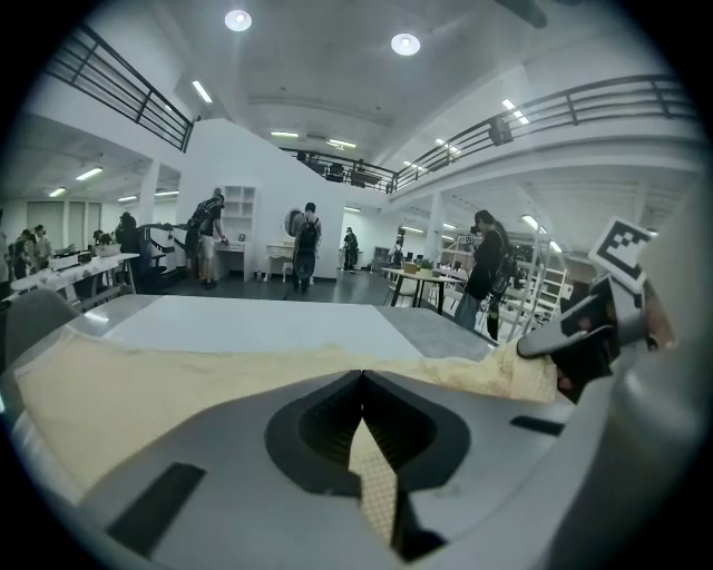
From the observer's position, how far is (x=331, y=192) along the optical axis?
3452 mm

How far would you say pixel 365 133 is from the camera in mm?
5437

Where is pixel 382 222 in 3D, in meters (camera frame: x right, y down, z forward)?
(0.777, -2.227, 5.591)

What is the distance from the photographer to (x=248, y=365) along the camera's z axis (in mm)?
232

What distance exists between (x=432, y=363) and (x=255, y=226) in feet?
12.781

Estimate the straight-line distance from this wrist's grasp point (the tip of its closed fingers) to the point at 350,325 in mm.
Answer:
330

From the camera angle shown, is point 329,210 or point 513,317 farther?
point 329,210

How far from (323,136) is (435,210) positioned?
6407 mm

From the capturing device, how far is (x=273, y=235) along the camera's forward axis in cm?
329.2

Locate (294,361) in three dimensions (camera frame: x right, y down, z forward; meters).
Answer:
(-0.115, 0.133, 0.270)

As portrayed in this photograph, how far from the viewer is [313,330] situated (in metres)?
0.384

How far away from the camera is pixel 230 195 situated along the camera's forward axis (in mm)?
2699

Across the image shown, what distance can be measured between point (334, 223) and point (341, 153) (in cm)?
579.7

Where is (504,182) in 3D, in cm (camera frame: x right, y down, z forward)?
(221.3, -160.7, 185.8)

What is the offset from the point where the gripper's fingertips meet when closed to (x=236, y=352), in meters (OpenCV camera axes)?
(-0.232, 0.067, 0.143)

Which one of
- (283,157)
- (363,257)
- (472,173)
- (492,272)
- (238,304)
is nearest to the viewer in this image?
(238,304)

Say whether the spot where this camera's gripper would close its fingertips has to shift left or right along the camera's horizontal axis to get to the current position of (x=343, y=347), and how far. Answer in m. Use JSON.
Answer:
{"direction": "left", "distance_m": 0.042}

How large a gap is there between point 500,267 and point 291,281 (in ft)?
11.694

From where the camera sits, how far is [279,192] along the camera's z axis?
3085 millimetres

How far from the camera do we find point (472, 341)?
42.3 cm

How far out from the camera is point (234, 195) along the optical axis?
273.2 centimetres

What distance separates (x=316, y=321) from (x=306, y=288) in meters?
2.863

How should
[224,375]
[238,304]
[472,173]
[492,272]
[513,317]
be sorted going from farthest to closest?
[472,173]
[513,317]
[492,272]
[238,304]
[224,375]

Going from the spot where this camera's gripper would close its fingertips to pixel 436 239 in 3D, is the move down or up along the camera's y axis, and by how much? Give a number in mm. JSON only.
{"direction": "up", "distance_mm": 1017}

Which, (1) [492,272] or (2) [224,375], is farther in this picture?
(1) [492,272]

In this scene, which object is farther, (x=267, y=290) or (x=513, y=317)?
(x=267, y=290)

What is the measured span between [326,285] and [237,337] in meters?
3.341
